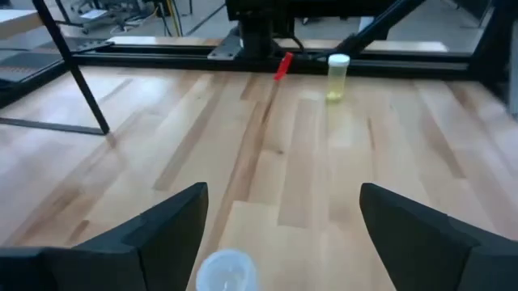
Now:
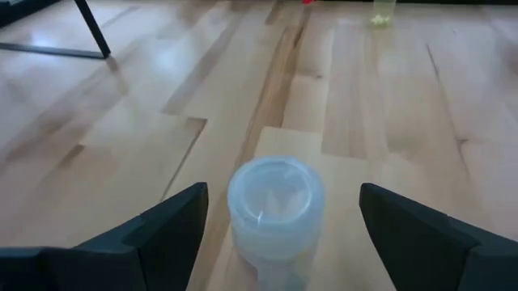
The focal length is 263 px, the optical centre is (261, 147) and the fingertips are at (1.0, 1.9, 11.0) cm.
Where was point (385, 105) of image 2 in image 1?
[330, 179]
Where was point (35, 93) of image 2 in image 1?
[46, 169]
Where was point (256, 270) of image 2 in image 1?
out of view
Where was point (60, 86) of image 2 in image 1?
[67, 162]
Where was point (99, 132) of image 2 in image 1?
[102, 207]
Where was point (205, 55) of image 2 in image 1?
[189, 131]
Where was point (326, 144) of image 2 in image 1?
[282, 216]
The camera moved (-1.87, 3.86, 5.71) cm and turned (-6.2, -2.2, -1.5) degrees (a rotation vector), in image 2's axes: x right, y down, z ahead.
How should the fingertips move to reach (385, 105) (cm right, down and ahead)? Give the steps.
Same point in image 1: (330, 179)
Lens distortion: small
With the camera's turn undone = (330, 179) rotated by (6.2, 2.2, 1.5) degrees = (340, 153)
Disparity in y = 153 − 105 = 48 px
Pixels from centre = 153 − 147 = 6 px
Depth = (focal length × move down − pixels from centre × move ahead) / disparity = (263 × 3.86 − 6 × 5.71) / 48 = (1015.18 − 34.26) / 48 = 980.92 / 48 = 20.4 cm
Right of the camera = (x − centre x) × depth / focal length = (385 − 261) × 20.4 / 263 = 9.6 cm
Down from the camera = (y − centre y) × depth / focal length = (105 − 147) × 20.4 / 263 = -3.3 cm
Offset = (right, down, depth) − fingertips = (9.6, -3.3, 20.4) − (1.0, 1.9, 11.0) = (8.6, -5.2, 9.4) cm
Between the fingers? no
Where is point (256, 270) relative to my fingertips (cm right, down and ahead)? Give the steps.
Same point in image 1: out of view, so can't triangulate
Depth ≈ 12.5 cm
Right of the camera = (x − centre x) × depth / focal length = (256 − 261) × 12.5 / 263 = -0.2 cm
Down from the camera = (y − centre y) × depth / focal length = (270 − 147) × 12.5 / 263 = 5.8 cm
Offset = (right, down, depth) − fingertips = (-0.2, 5.8, 12.5) − (1.0, 1.9, 11.0) = (-1.2, 3.9, 1.5) cm
Between the fingers? no
